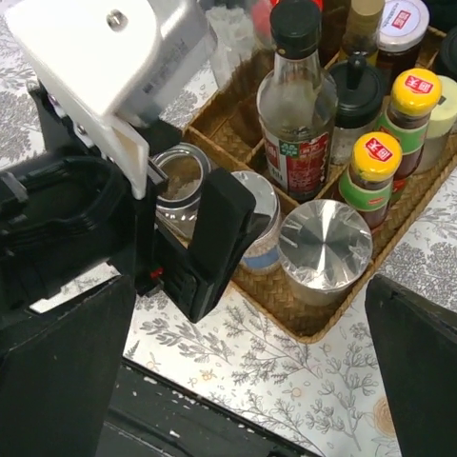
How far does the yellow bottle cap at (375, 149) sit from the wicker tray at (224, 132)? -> about 270 mm
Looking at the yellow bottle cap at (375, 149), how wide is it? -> about 31 mm
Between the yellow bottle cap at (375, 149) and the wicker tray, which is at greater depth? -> the wicker tray
